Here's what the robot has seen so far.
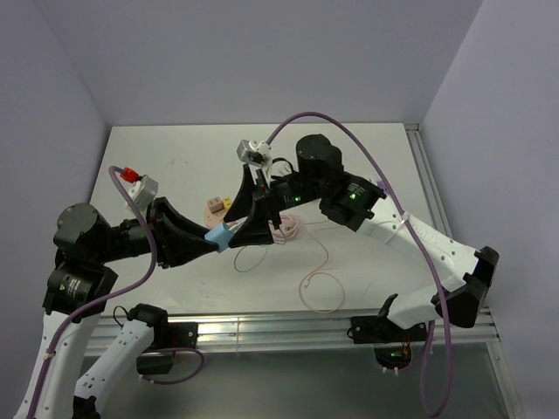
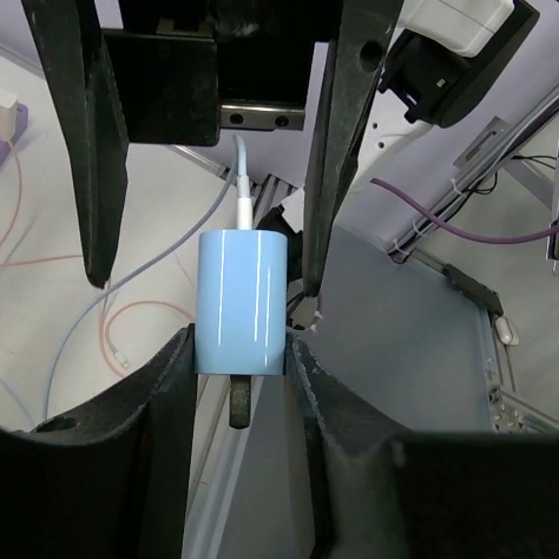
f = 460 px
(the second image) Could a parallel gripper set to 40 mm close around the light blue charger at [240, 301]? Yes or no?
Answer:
yes
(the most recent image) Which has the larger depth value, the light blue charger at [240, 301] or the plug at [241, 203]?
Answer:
the plug
